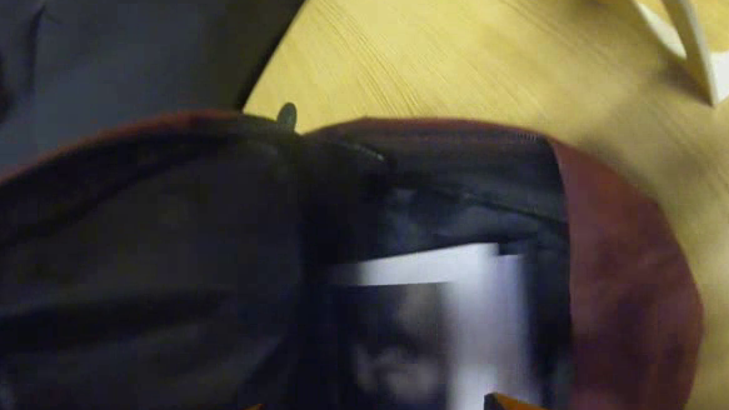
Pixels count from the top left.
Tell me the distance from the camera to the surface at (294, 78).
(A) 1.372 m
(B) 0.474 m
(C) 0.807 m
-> B
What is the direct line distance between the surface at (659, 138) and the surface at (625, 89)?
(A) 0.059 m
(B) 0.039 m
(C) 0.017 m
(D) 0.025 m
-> B
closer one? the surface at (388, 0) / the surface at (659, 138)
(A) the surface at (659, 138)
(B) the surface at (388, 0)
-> A
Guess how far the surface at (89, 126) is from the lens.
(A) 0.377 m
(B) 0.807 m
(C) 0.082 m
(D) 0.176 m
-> A
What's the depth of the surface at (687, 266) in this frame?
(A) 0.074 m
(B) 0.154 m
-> B
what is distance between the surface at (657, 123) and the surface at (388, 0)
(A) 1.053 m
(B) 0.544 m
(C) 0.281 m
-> C
